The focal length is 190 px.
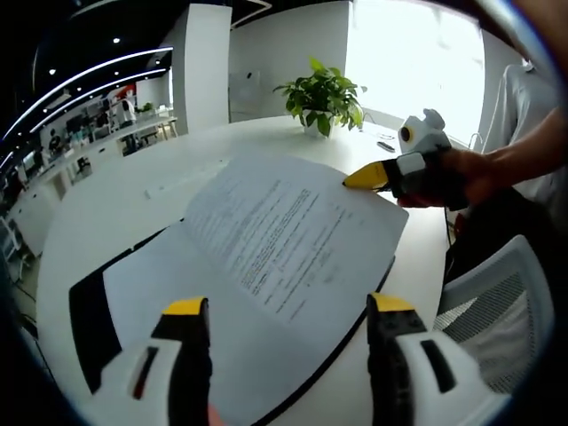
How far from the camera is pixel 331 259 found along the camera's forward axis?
18.3cm

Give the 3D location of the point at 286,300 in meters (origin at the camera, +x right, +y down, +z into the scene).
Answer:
(-0.001, 0.093, 0.183)

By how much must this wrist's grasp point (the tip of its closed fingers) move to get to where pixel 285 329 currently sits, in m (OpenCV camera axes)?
(-0.005, 0.061, 0.049)

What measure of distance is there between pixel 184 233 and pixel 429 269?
40.2 centimetres

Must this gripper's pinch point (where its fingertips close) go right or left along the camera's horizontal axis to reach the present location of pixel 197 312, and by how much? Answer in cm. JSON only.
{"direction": "left", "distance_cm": 5.0}

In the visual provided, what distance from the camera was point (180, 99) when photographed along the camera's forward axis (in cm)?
202.4

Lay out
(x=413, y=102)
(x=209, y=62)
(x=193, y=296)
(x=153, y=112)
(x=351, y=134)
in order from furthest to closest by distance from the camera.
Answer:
(x=153, y=112) → (x=209, y=62) → (x=413, y=102) → (x=351, y=134) → (x=193, y=296)

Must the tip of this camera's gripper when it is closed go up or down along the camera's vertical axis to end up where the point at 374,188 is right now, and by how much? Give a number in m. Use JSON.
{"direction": "up", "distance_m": 0.085}

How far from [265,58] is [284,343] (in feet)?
11.234

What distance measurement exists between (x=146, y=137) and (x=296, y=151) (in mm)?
4022

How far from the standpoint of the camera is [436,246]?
0.892 ft

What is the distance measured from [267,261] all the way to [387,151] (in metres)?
0.812

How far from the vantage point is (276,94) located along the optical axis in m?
2.541

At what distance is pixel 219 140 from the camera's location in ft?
2.368

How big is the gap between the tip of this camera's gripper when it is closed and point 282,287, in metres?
0.078

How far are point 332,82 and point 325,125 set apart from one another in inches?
8.31

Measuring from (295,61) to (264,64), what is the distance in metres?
0.602

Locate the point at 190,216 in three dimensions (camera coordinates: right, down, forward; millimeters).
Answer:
(-166, 7, 292)

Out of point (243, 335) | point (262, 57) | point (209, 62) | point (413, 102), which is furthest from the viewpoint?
point (262, 57)

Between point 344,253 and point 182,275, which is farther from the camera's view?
point 182,275

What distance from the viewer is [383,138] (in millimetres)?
1022

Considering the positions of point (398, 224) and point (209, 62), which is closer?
point (398, 224)

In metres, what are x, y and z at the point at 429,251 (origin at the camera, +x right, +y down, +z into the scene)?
(0.260, 0.070, 0.262)

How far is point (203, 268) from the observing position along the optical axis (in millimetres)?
217

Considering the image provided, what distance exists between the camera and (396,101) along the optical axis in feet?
5.483

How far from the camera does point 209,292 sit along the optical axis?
0.632ft

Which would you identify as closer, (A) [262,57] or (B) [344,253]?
(B) [344,253]
